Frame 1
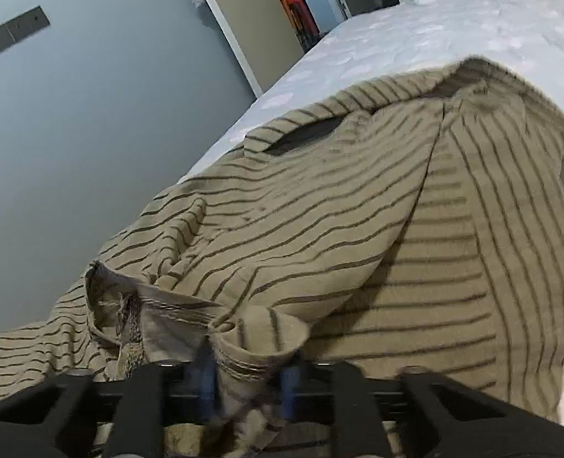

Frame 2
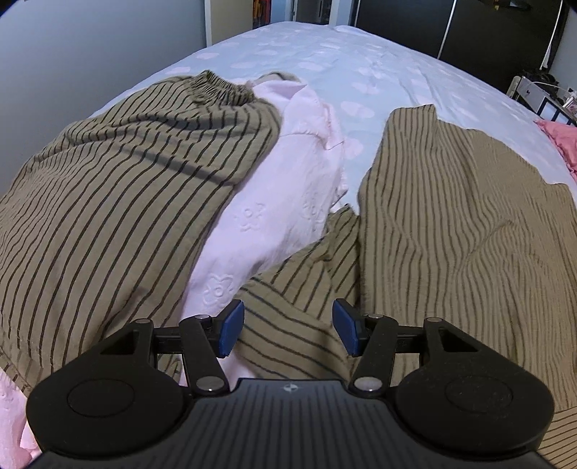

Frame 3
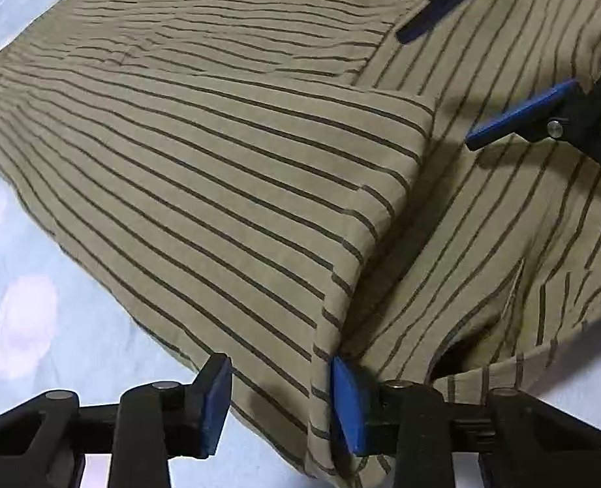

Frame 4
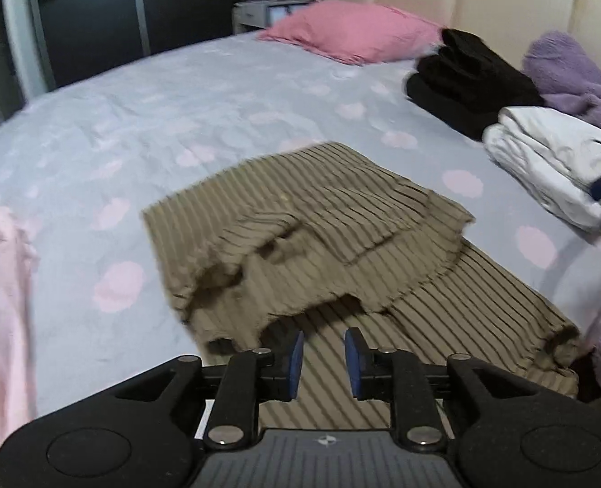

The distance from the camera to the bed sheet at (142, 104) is 78.9 cm.
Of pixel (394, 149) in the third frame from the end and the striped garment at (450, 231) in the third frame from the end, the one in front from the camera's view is the striped garment at (450, 231) in the third frame from the end.
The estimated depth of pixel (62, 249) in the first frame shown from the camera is 119.1 cm.
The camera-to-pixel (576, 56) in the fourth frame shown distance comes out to 52.6 cm.
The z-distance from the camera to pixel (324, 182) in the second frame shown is 26.9 cm.
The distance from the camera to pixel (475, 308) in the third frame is 17.5 cm.
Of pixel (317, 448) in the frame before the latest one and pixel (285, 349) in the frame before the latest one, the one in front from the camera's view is pixel (317, 448) in the frame before the latest one.
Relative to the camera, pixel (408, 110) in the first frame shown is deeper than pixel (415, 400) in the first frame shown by 20.1 cm.
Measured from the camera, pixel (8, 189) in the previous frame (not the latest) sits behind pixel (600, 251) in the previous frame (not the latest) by 20.0 cm.
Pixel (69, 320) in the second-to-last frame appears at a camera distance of 26.0 cm.
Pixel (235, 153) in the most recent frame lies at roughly 55.8 cm from the camera.
